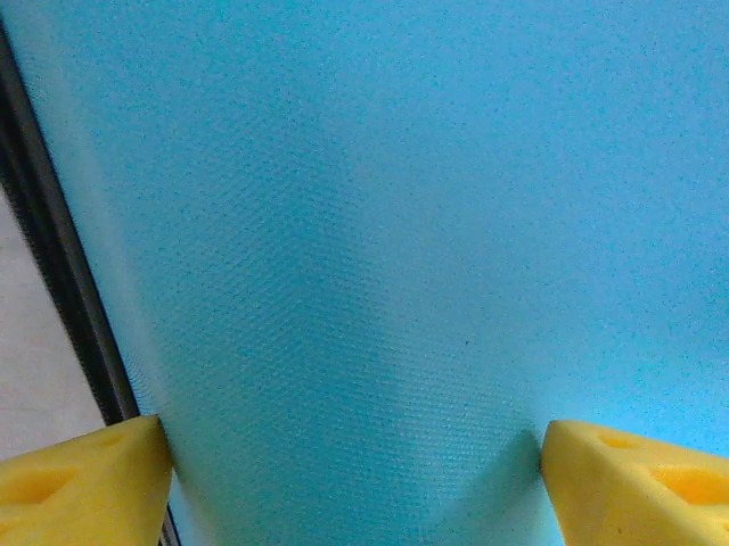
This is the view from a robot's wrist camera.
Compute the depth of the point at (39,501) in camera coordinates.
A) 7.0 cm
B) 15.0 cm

A

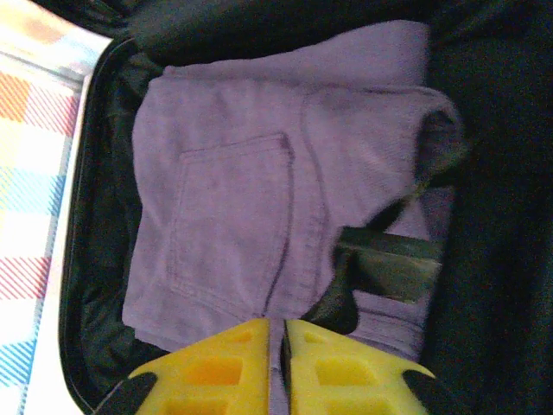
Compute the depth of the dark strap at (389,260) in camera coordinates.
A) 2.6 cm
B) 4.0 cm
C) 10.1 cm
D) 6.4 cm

C

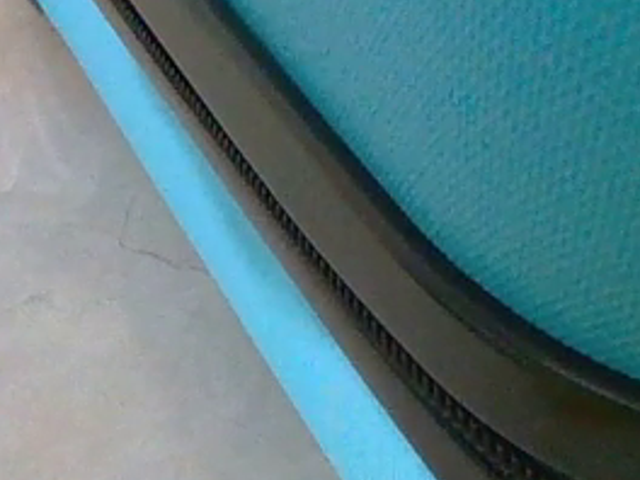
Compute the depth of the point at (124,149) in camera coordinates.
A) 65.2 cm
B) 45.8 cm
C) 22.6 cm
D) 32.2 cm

D

